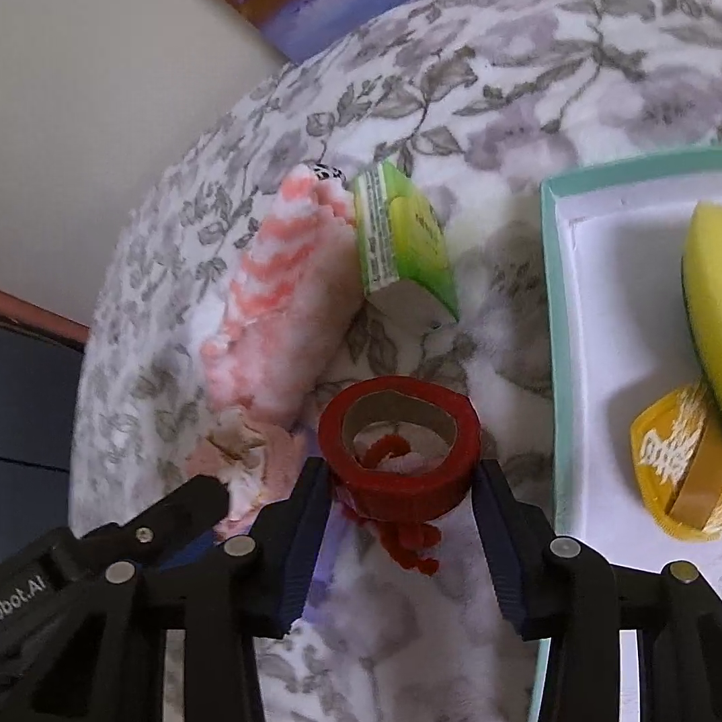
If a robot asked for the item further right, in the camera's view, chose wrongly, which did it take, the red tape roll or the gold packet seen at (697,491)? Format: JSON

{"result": "the red tape roll"}

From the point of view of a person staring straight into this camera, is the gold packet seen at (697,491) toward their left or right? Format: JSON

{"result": "left"}

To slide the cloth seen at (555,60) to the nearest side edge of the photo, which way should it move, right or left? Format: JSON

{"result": "right"}

